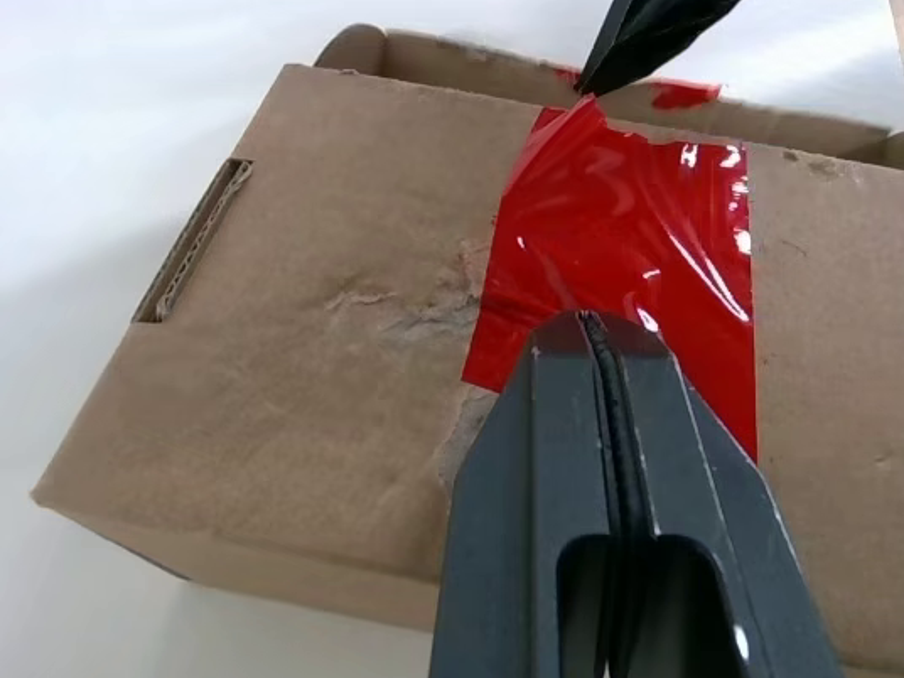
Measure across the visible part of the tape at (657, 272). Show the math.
Physical size ≈ 5.0 cm
Endpoints: (495, 231), (753, 297)
Size in pixels = √((753 − 495)² + (297 − 231)²) = 266 px
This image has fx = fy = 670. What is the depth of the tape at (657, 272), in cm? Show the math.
Distance = focal length × physical size ÷ size in pixels = 670 × 5.0 ÷ 266 = 12.6 cm
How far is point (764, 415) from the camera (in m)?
0.11
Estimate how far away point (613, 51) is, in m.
0.13
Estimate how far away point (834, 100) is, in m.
0.27
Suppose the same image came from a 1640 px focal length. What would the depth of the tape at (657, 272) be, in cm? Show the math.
Distance = focal length × physical size ÷ size in pixels = 1640 × 5.0 ÷ 266 = 30.8 cm
